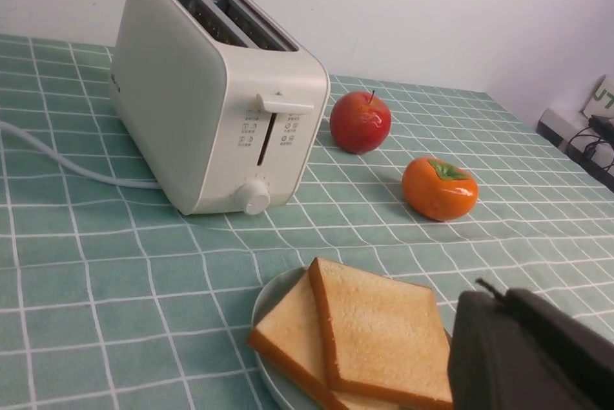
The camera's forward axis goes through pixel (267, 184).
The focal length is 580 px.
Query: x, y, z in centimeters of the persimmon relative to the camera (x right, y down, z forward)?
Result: (18.5, 0.1, 64.2)
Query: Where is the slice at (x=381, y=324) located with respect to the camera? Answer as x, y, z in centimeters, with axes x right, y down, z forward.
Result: (8.4, 10.5, 43.7)
